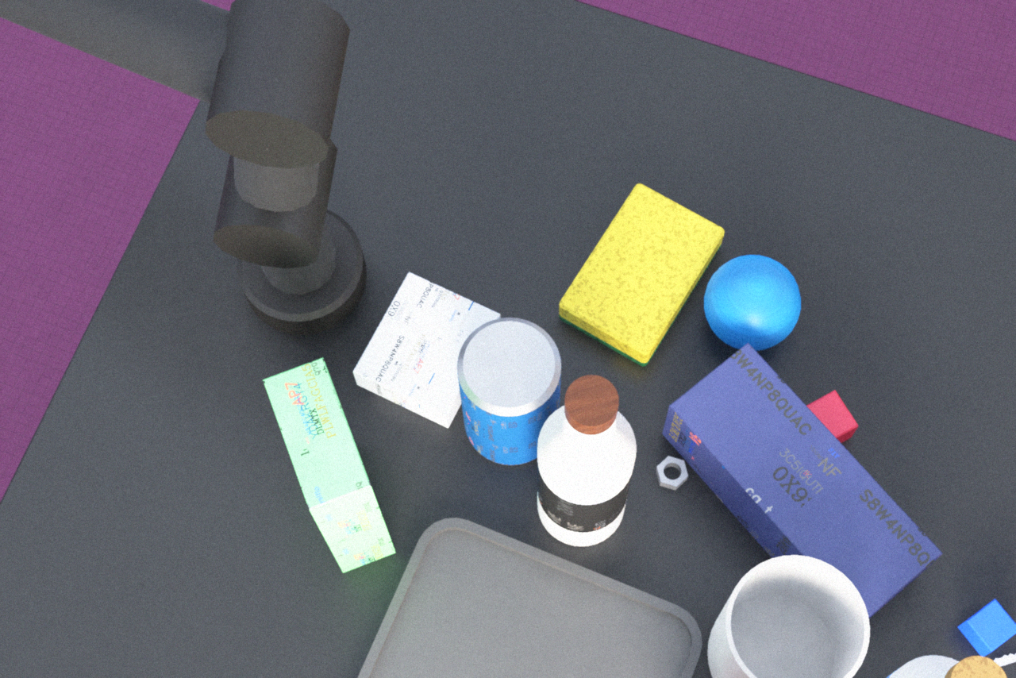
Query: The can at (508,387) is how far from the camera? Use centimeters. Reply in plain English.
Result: In camera coordinates, the can at (508,387) has a depth of 102.1 cm.
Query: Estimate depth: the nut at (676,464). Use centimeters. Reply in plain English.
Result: The z-distance from the camera to the nut at (676,464) is 112.0 cm.
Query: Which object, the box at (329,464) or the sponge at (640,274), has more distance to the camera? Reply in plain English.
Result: As for the box at (329,464) and the sponge at (640,274), the farther away is the sponge.
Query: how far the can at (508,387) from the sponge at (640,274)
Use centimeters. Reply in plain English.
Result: A straight line from the can at (508,387) to the sponge at (640,274) would be 17.5 cm long.
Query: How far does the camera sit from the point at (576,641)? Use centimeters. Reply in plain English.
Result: From the lens, the point at (576,641) is about 108.5 cm away.
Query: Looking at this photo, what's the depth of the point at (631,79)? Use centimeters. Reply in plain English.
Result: The distance from the camera to the point at (631,79) comes out to 123.1 cm.
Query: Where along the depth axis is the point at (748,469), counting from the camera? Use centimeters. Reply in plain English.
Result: The distance between the lens and the point at (748,469) is 105.7 cm.
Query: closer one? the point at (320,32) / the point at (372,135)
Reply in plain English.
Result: In the depth comparison of the point at (320,32) and the point at (372,135), the closer one is the point at (320,32).
